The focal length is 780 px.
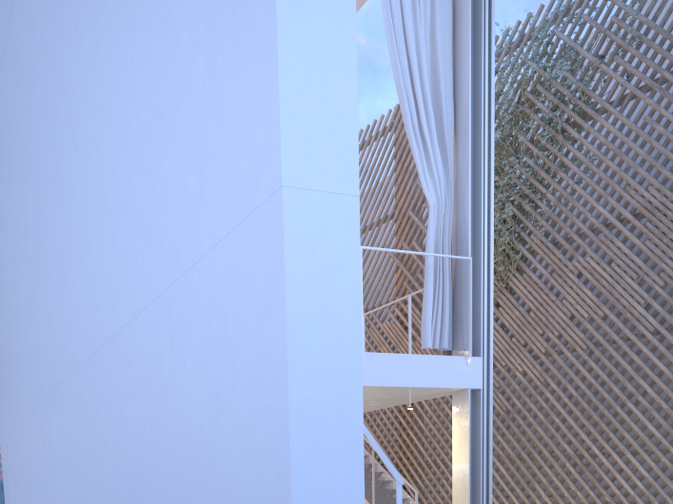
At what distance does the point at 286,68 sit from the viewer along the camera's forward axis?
1.98 m

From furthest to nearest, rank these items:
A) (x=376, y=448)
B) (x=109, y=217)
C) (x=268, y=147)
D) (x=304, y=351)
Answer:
(x=109, y=217) > (x=376, y=448) > (x=268, y=147) > (x=304, y=351)

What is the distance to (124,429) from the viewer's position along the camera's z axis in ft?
10.4

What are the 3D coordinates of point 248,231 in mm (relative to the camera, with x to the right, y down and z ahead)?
(-209, -46, 2063)

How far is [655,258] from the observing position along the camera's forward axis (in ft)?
18.7

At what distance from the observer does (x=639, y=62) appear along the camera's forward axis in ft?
20.5

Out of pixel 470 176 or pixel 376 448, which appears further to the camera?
pixel 470 176

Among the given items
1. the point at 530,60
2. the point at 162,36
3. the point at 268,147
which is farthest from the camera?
the point at 530,60

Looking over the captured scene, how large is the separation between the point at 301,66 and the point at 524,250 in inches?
194

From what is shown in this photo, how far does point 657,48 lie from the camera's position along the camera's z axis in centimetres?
607

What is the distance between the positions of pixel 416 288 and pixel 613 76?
2.27 meters

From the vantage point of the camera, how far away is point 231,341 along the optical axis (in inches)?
83.6

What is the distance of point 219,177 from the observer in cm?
227

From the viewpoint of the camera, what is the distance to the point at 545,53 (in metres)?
6.94

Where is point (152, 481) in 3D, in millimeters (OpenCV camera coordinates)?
(-661, 764, 2771)

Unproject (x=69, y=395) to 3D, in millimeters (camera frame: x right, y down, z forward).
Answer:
(-1467, 707, 4342)

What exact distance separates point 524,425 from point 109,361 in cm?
389

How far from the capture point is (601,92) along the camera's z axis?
6459 mm

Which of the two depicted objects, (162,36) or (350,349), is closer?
(350,349)

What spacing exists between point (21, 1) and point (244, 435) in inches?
170

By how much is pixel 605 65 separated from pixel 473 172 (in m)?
2.14

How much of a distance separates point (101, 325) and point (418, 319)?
4.39 metres

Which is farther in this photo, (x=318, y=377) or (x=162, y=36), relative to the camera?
(x=162, y=36)
